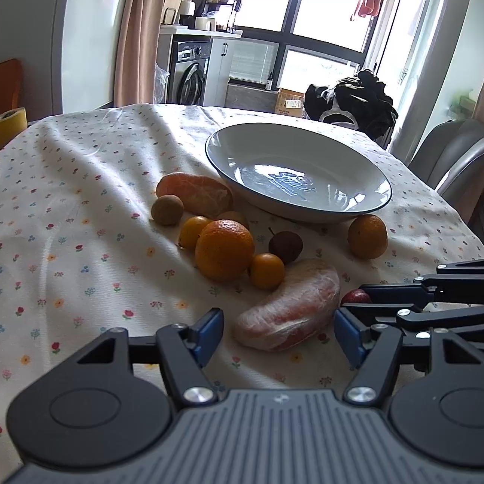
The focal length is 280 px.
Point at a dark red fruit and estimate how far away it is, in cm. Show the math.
Position in the image: (285, 246)
Edge pixels: (273, 235), (298, 255)
Apparent size = sqrt((298 - 273)^2 + (255 - 235)^2) = 32 px
Physical size ≈ 2.5 cm
Depth = focal length * physical size / apparent size = 280 * 2.5 / 32 = 21.9 cm
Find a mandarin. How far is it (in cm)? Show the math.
Position in the image: (367, 237)
Edge pixels: (363, 215), (371, 259)
Apparent size = sqrt((371 - 363)^2 + (259 - 215)^2) = 45 px
Physical size ≈ 3.9 cm
Depth = focal length * physical size / apparent size = 280 * 3.9 / 45 = 24.3 cm
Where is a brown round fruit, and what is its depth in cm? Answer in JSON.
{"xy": [167, 210], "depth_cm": 21.1}
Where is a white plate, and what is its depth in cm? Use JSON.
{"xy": [386, 192], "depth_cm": 28.0}
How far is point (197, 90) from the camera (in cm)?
173.7
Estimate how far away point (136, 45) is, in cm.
82.0
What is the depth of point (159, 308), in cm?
16.3
